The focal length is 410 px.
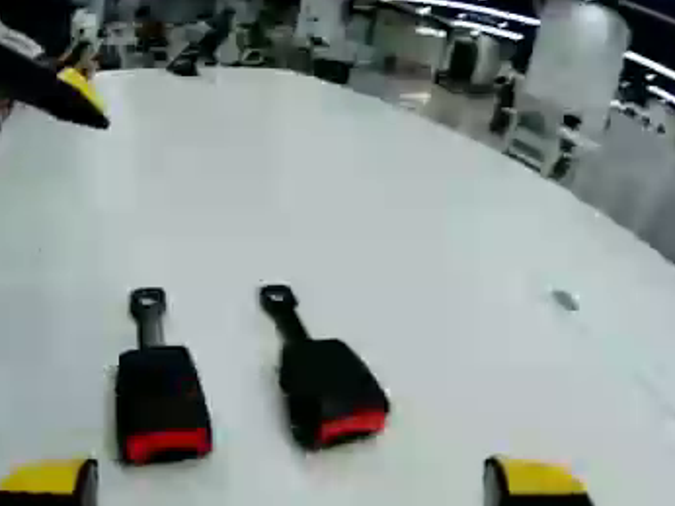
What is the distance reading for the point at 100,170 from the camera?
0.687 meters

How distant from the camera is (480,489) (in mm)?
226

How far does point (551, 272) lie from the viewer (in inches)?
22.47

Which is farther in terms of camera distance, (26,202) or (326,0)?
(326,0)

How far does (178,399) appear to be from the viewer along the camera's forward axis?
0.725 feet

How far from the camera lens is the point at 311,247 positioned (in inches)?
19.77

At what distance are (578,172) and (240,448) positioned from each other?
2.830 m

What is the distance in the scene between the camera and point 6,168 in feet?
2.189

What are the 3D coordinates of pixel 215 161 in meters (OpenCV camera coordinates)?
(-0.246, -0.192, 0.809)

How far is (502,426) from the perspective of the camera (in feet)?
0.919

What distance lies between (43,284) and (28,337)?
0.089 m

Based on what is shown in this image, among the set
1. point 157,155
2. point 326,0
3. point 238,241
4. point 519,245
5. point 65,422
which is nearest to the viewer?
point 65,422

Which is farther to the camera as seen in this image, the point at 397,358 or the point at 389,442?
the point at 397,358

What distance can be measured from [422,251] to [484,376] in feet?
0.794

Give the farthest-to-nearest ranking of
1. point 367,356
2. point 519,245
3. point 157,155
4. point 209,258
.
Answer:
point 157,155 → point 519,245 → point 209,258 → point 367,356

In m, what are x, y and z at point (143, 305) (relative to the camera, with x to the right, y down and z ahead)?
(-0.168, 0.045, 0.329)

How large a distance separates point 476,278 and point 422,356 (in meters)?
0.200

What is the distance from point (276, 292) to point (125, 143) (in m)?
0.755

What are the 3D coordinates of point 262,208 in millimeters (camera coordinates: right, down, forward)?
(-110, -67, 600)

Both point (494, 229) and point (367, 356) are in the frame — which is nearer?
point (367, 356)

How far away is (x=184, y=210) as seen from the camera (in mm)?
552

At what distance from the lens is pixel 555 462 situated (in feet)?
0.825

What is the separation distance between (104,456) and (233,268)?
0.834 feet
